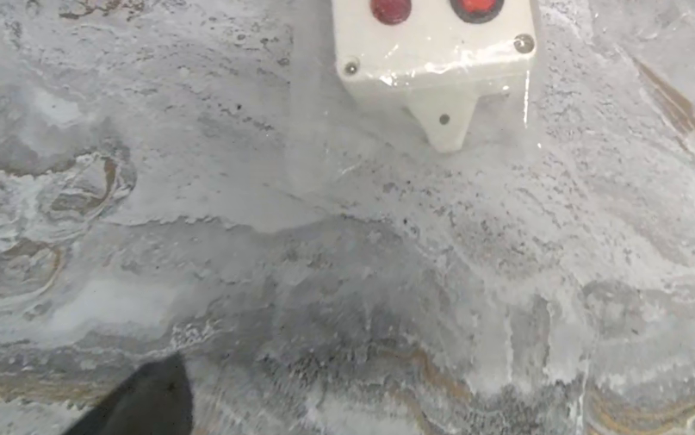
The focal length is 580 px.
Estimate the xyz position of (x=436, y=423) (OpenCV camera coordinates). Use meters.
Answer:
(0.027, 0.052, 0.178)

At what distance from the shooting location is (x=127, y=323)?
195mm

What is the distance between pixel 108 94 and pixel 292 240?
0.078 m

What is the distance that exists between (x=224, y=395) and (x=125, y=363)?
0.030 meters

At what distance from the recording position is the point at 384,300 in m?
0.185

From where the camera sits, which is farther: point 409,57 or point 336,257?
point 336,257

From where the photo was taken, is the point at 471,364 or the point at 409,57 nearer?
the point at 409,57

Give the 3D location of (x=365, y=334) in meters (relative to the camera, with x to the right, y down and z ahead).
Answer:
(0.007, 0.030, 0.184)

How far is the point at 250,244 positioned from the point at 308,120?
0.131ft

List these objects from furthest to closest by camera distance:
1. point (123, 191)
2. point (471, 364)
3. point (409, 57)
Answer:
point (123, 191), point (471, 364), point (409, 57)

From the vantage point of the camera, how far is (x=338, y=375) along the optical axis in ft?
0.603

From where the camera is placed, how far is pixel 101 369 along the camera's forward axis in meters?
0.195

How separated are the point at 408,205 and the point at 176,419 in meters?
0.096

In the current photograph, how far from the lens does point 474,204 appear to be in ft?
0.605

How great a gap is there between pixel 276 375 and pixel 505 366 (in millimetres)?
66

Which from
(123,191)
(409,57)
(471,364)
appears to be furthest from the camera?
(123,191)

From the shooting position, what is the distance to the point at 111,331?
196 mm

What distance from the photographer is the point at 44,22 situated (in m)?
0.215

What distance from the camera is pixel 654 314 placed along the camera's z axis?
0.563ft

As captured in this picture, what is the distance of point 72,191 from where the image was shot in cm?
20.4

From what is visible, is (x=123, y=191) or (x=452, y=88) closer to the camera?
(x=452, y=88)

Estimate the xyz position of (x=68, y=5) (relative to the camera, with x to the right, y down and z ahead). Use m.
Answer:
(-0.096, -0.071, 0.215)

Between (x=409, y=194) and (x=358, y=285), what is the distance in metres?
0.030
